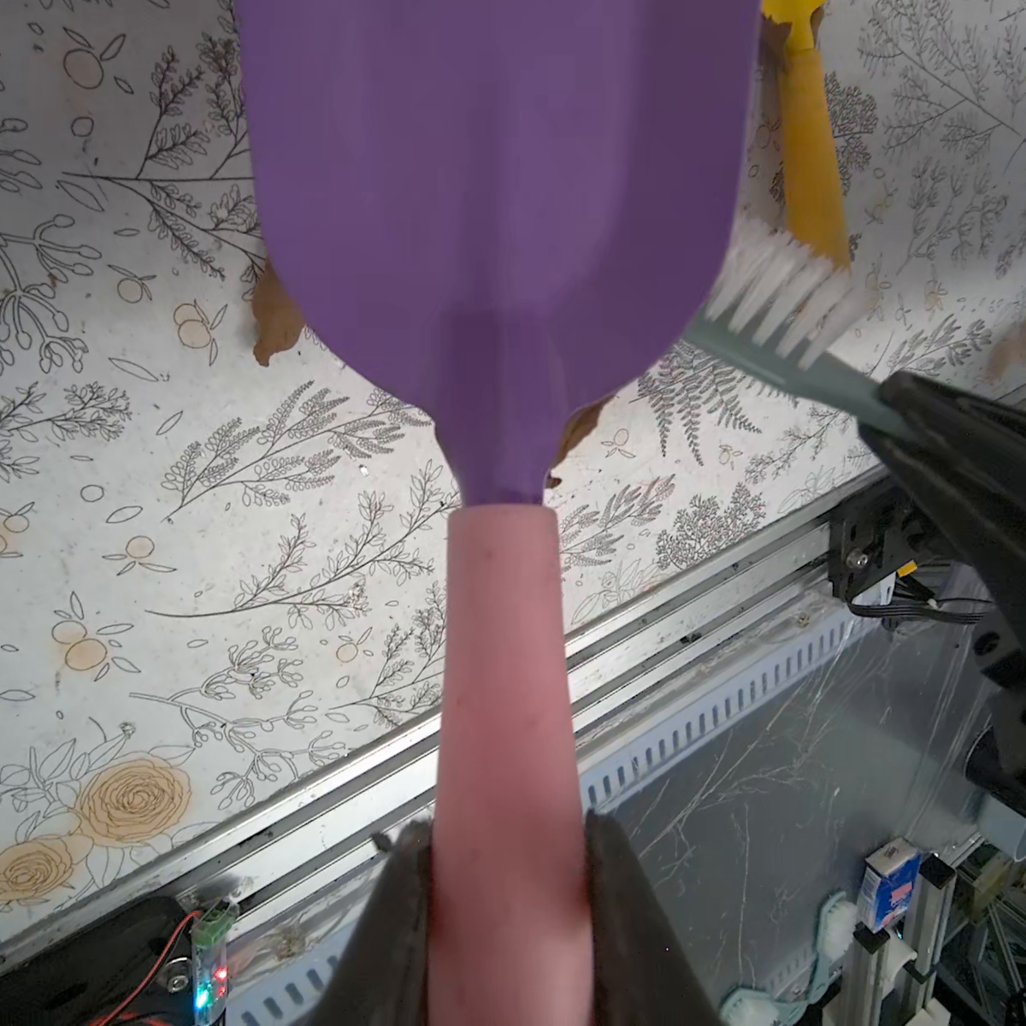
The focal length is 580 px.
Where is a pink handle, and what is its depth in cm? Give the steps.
Position in the image: (507, 835)
Edge pixels: (439, 765), (576, 765)
Size in the image = 576 − 439 = 137 px
Actual size ≈ 1.9 cm
Distance from the camera = focal length × actual size ÷ size in the image = 580 × 1.9 ÷ 137 = 8.0 cm
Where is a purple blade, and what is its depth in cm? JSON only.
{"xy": [502, 155], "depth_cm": 8.7}
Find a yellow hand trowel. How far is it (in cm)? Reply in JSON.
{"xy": [815, 211], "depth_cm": 26.6}
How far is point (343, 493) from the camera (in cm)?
23.3
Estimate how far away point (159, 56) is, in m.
0.17
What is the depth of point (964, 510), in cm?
11.9
